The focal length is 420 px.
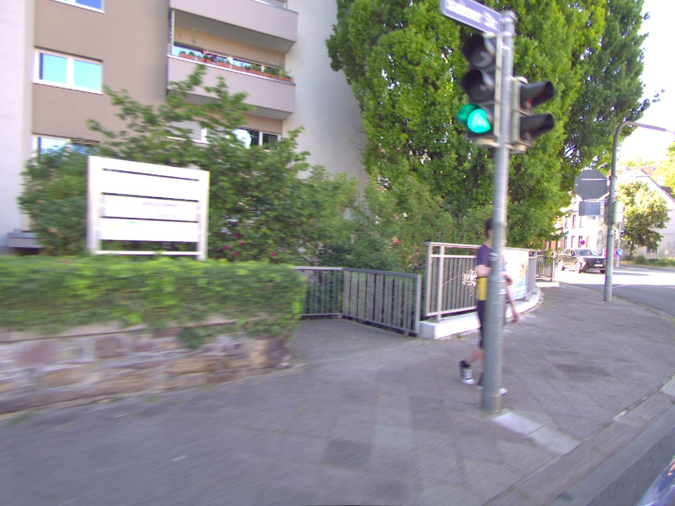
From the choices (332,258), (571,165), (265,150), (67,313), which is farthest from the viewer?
(571,165)

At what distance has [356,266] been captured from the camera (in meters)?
7.25

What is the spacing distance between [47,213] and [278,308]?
379cm

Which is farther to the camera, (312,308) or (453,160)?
(453,160)

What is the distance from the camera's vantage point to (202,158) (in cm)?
625

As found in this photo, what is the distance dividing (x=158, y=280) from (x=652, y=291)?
17055 mm

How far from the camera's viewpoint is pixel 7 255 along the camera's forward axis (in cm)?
355

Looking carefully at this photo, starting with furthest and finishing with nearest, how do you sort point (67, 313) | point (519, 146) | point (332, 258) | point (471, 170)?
1. point (471, 170)
2. point (332, 258)
3. point (519, 146)
4. point (67, 313)

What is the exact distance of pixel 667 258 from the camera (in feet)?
152

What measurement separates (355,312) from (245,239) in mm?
2222

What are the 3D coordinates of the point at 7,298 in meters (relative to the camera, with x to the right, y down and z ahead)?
(-2.29, 0.30, 2.99)

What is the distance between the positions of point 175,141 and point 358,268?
382cm

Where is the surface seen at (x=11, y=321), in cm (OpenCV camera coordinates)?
(-229, 47, 303)

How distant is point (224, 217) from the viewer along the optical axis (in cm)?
727

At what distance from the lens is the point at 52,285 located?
3121 millimetres

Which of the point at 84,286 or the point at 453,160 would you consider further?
the point at 453,160

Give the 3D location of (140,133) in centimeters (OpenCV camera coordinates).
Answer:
(-283, -166, 610)

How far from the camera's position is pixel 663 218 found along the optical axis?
146 ft

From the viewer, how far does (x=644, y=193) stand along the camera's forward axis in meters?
46.5

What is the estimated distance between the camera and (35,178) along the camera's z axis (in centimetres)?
618

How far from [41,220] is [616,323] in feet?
30.6

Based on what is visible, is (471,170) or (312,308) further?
(471,170)

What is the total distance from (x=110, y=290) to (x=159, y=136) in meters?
3.47
